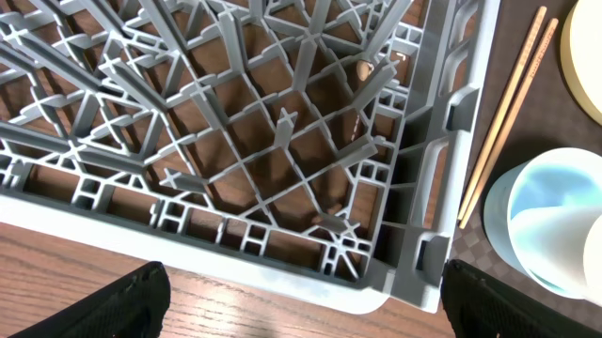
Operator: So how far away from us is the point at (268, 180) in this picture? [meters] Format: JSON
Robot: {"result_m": 0.267}
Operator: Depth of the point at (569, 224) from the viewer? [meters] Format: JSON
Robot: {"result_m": 0.206}
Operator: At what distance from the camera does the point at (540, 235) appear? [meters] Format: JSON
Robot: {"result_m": 0.229}
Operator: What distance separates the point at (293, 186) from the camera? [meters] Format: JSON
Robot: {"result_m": 0.261}
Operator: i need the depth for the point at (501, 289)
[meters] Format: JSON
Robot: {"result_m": 0.072}
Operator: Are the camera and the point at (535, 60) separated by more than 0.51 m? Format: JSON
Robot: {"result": false}
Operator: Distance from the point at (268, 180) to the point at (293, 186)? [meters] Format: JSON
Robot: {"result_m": 0.023}
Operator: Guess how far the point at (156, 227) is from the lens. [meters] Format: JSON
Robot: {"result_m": 0.249}
